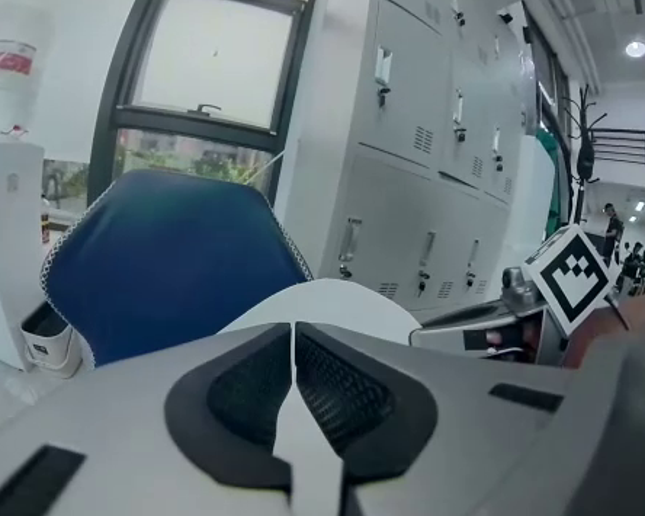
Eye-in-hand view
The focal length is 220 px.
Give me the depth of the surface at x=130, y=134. 797 mm
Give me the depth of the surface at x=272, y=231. 424 mm
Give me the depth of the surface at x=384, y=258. 631 mm
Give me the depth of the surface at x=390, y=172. 544 mm
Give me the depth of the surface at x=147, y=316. 318 mm
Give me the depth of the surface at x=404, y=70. 457 mm
